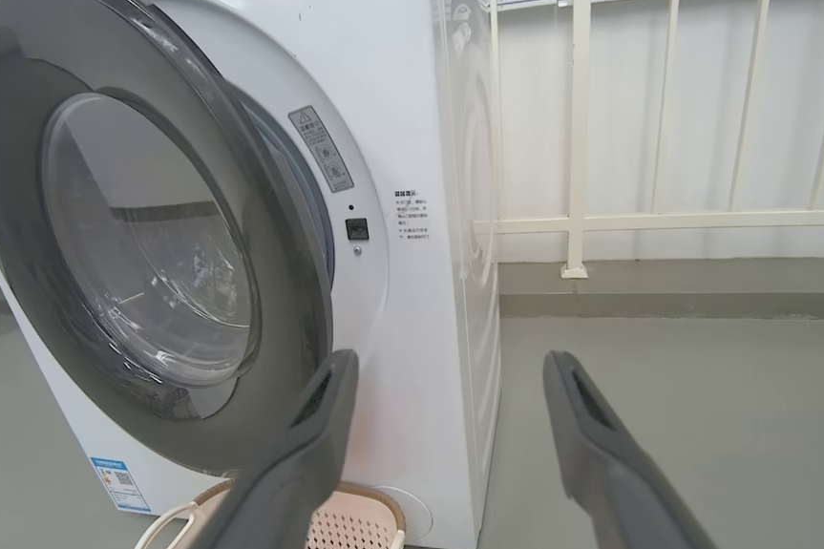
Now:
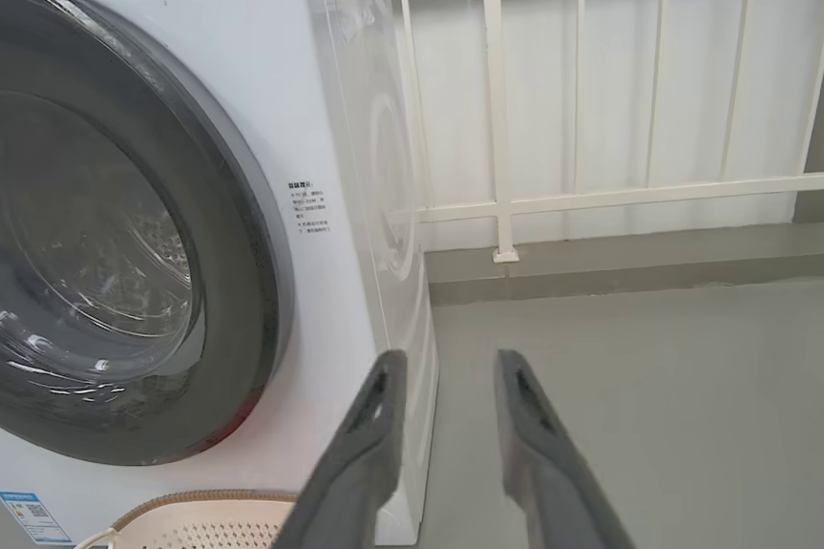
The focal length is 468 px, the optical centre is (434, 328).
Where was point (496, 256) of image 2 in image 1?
[564, 271]
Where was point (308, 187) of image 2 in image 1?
[413, 196]
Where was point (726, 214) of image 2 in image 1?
[813, 243]
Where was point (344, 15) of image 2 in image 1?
[456, 32]
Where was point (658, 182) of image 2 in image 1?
[741, 206]
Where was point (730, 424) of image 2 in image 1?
[810, 465]
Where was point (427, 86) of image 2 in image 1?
[508, 99]
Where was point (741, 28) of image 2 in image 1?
out of view
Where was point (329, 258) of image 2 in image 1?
[425, 264]
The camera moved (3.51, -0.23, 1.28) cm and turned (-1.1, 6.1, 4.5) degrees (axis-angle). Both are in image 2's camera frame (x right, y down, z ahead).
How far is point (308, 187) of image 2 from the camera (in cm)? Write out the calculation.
Match in image 1: (413, 196)
Lens distortion: small
Corrected for the turn = (413, 196) rotated by (1.1, -6.1, -4.5) degrees = (352, 189)
Disparity in x = 352 - 308 = 44 px
Pixels from centre = 352 - 434 = -82 px
Depth = (focal length * move right - pixels from centre * move ahead) / disparity = (468 * 3.51 - (-82) * 1.28) / 44 = (1642.68 - (-104.96)) / 44 = 1747.64 / 44 = 39.7 cm
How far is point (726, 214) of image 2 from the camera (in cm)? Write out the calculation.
Match in image 1: (813, 243)
Lens distortion: too large to triangulate
Depth by eye: about 139.2 cm
